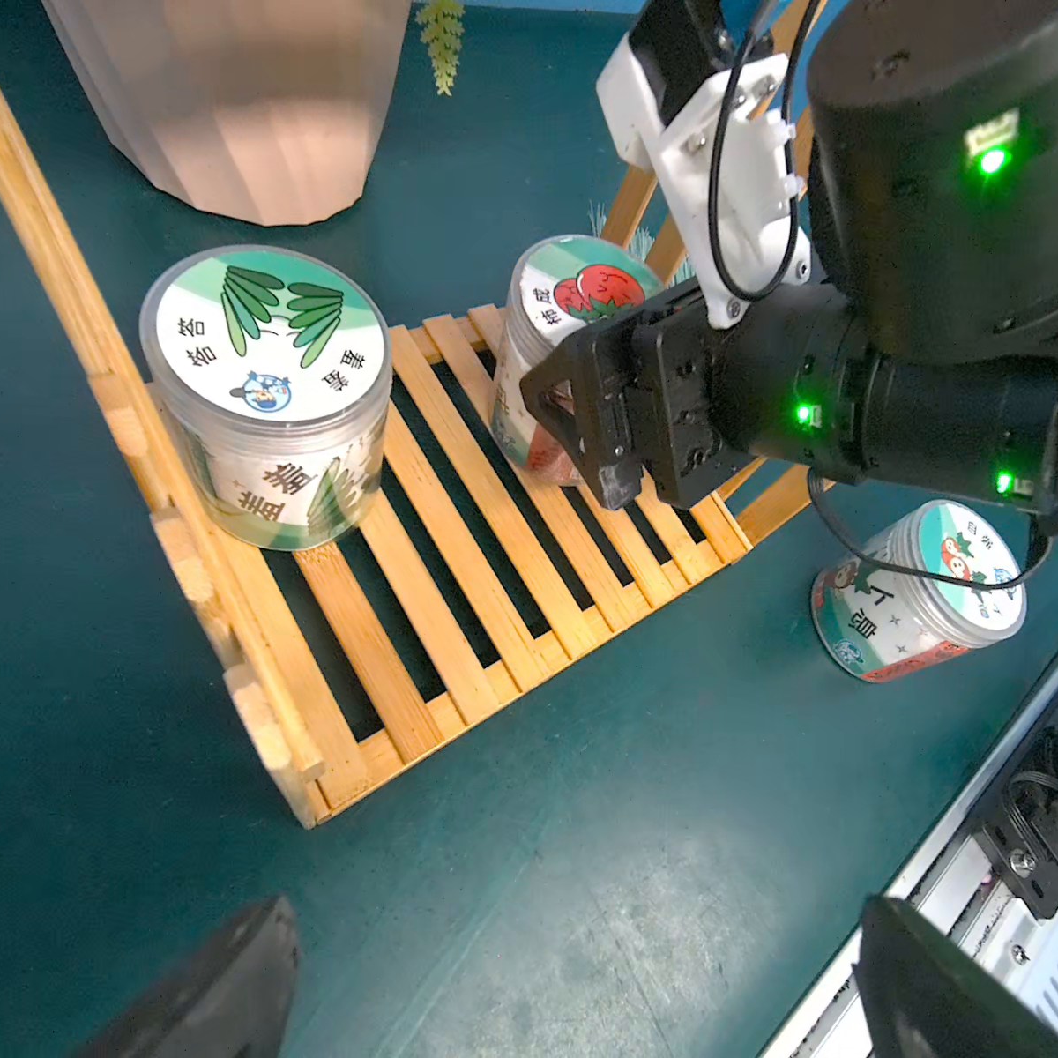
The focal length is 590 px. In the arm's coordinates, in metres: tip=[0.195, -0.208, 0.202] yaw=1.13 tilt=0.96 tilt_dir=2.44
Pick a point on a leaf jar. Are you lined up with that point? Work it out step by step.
Leaf jar: at (266, 348)
Where the gripper would land, going straight down: (423, 894)
Error right in the image ≈ -0.085 m
Error up in the image ≈ 0.163 m
Image right, in the arm's axes = (cos(yaw), sin(yaw)) = (cos(1.13), sin(1.13)) = (0.427, 0.904)
Image up, in the arm's axes = (-sin(yaw), cos(yaw)) = (-0.904, 0.427)
Move = error right × image right + error up × image up = -0.085 × (0.427, 0.904) + 0.163 × (-0.904, 0.427) = (-0.184, -0.007) m
Goal = tip + move = (0.195, -0.208) + (-0.184, -0.007) = (0.011, -0.215) m
Length of the move = √((-0.184)² + (-0.007)²) = 0.184 m
Lined up (within 0.02 m)? 0.184 ≥ 0.02, so no
